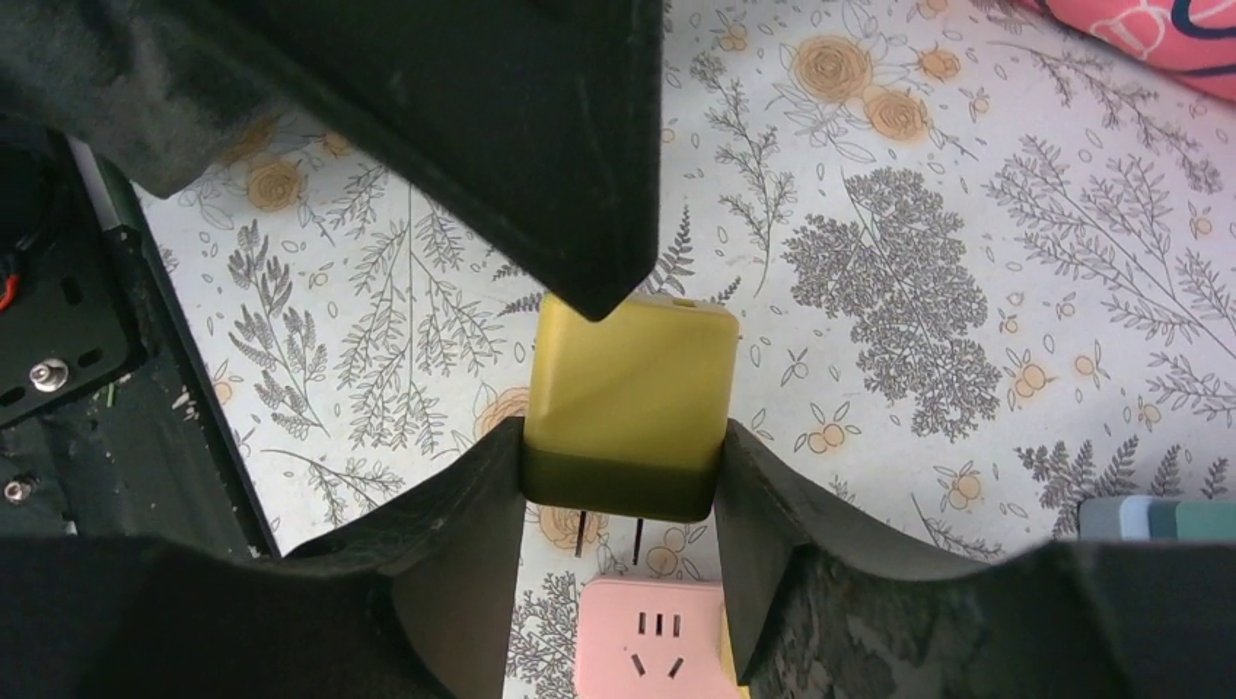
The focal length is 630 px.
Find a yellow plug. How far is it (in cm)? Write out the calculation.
Location: (633, 372)
Endpoints: (613, 514), (643, 296)
Span in the image = √((643 - 613)² + (514 - 296)²) = 220 px
Real span ≈ 4.5 cm
Distance from the camera = focal length × real span / span in the image = 630 × 4.5 / 220 = 12.9 cm
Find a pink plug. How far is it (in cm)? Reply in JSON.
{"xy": [650, 619], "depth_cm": 23.1}
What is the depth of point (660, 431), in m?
0.124
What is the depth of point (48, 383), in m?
0.272
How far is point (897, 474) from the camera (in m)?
0.270
